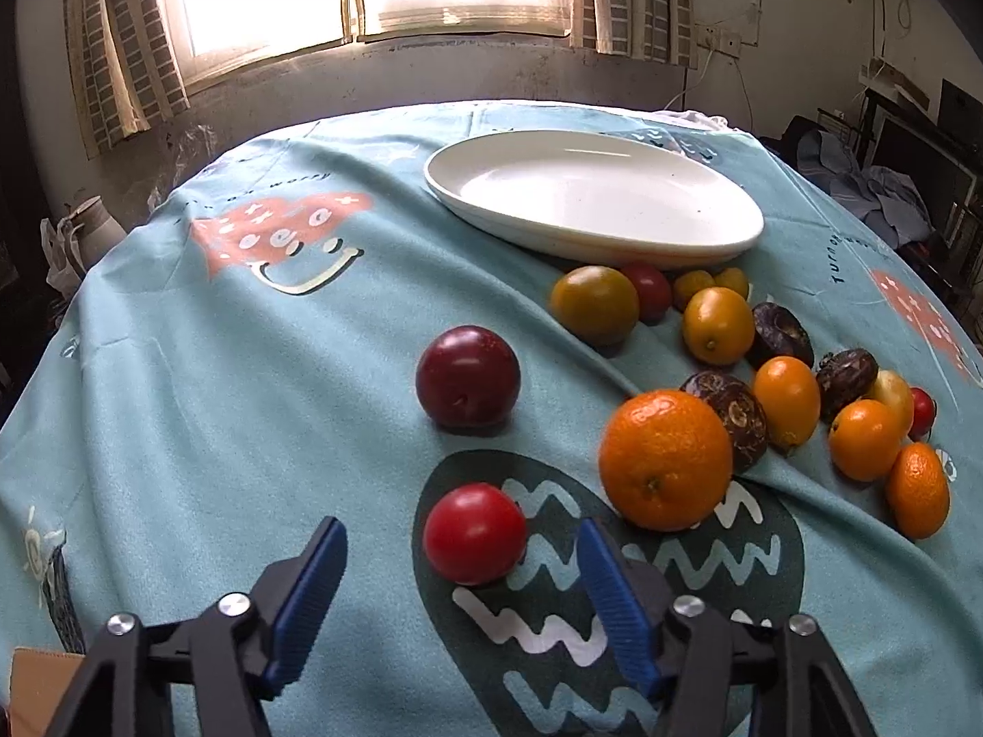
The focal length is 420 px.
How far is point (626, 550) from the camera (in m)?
0.13
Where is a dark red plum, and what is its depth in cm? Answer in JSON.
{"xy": [467, 376], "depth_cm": 14.6}
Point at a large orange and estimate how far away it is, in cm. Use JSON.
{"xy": [666, 459], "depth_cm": 11.2}
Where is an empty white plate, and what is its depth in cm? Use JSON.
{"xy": [591, 192], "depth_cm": 29.4}
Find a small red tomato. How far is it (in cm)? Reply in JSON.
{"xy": [474, 534], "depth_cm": 11.5}
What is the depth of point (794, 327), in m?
0.17
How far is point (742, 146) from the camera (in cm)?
40.1
